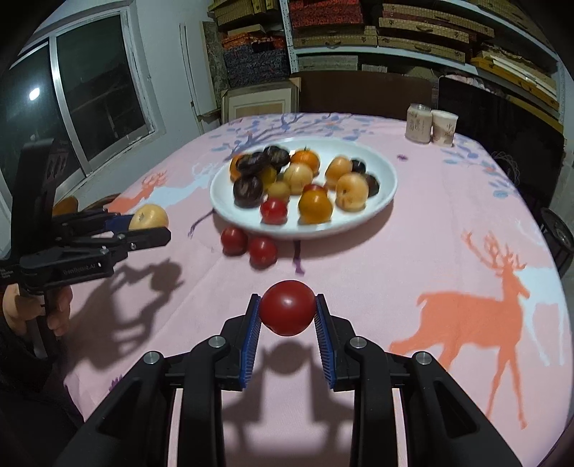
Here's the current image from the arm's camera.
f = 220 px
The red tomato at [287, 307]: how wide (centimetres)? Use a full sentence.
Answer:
Side to side, the width of the red tomato at [287, 307] is about 2.8cm.
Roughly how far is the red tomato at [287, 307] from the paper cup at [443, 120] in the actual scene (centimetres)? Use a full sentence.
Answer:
The distance separating the red tomato at [287, 307] and the paper cup at [443, 120] is roughly 54.4cm.
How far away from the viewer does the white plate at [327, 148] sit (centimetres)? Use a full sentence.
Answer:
The camera is separated from the white plate at [327, 148] by 36.5cm.
